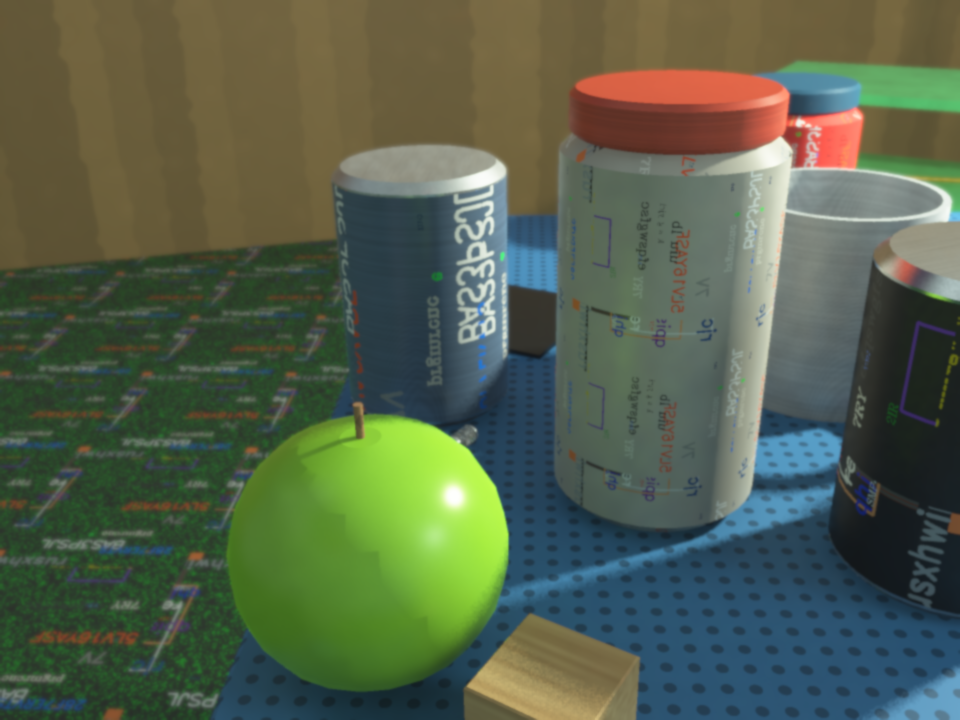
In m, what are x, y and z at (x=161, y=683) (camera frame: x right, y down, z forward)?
(-0.502, 0.510, 1.478)

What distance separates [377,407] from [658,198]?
177 mm

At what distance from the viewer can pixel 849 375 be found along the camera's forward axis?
40.0cm

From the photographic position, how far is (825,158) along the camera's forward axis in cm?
56.5

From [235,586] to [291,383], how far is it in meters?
2.210

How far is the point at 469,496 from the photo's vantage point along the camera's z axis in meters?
0.254

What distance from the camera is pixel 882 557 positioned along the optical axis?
0.299m

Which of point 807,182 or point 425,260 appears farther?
point 807,182

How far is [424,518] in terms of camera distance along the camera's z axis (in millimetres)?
242

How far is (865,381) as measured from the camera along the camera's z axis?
29.3 centimetres

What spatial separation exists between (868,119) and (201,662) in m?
3.414

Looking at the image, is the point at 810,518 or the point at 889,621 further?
the point at 810,518

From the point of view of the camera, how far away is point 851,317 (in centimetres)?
38.9

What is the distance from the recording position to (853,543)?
1.014ft

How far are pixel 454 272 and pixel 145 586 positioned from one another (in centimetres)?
150.9

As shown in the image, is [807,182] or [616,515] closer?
[616,515]

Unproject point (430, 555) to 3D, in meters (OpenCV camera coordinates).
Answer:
(-0.013, 0.050, 0.240)

